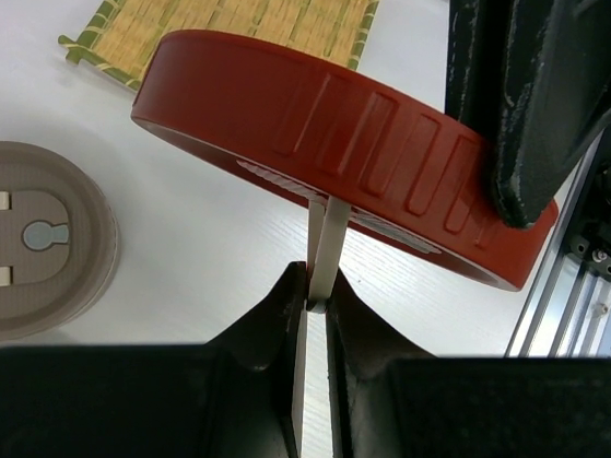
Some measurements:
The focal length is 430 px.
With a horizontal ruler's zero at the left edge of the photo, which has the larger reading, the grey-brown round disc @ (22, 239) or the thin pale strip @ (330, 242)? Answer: The thin pale strip.
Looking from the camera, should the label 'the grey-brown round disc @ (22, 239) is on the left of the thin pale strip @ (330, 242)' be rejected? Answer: No.
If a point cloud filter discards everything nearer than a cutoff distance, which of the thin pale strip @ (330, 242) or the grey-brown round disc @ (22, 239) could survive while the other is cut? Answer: The grey-brown round disc.
